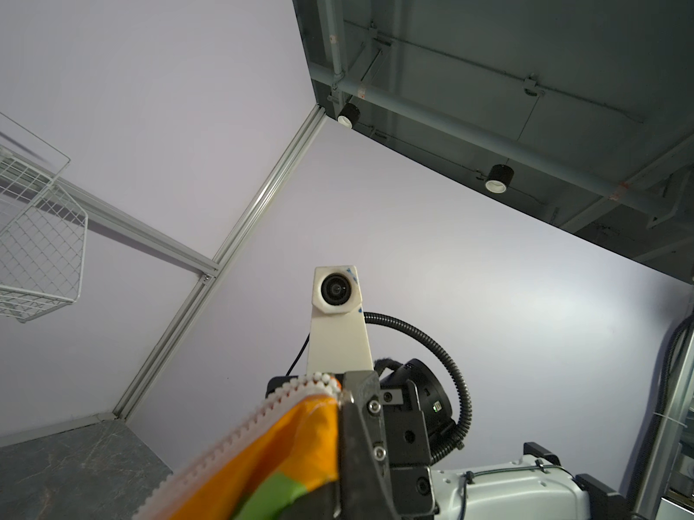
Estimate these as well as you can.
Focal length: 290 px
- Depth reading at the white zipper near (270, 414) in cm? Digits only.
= 8.3
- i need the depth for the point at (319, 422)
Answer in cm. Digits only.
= 7.7
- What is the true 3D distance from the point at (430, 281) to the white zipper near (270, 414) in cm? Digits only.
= 72.5
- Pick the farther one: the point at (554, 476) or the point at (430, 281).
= point at (430, 281)
